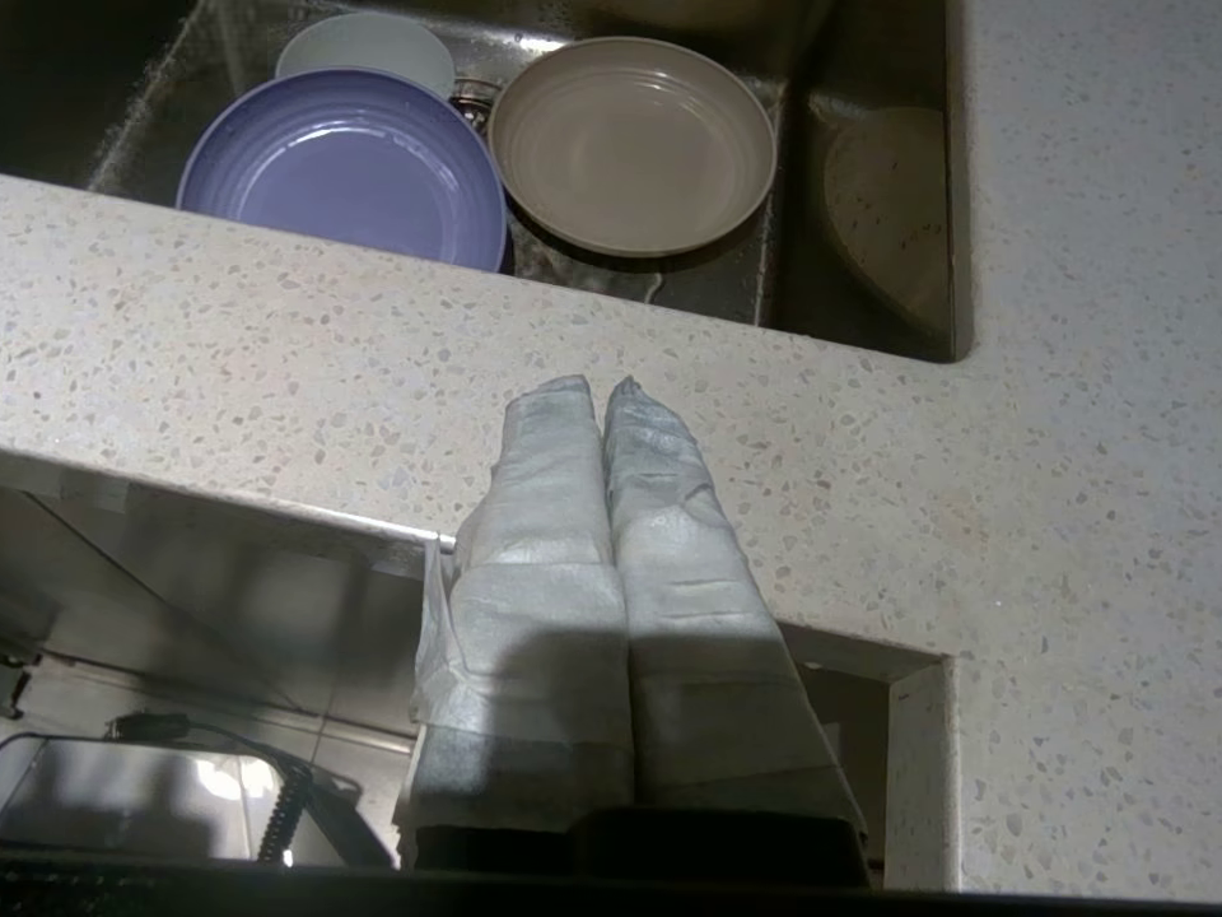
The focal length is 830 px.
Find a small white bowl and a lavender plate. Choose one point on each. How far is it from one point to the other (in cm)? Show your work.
Small white bowl: at (385, 42), depth ≈ 60.8 cm
Lavender plate: at (339, 157), depth ≈ 51.3 cm
Offset in the image plane ≈ 12.1 cm
Depth offset = 60.8 - 51.3 = 9.5 cm
Straight-line distance = √(offset in the image plane² + depth offset²) = √(12.1² + 9.5²) = 15.4 cm
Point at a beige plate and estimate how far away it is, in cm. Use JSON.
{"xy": [633, 148], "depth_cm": 58.4}
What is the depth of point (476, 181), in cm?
50.3
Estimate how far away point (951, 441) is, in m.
0.260
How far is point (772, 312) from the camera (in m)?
0.532
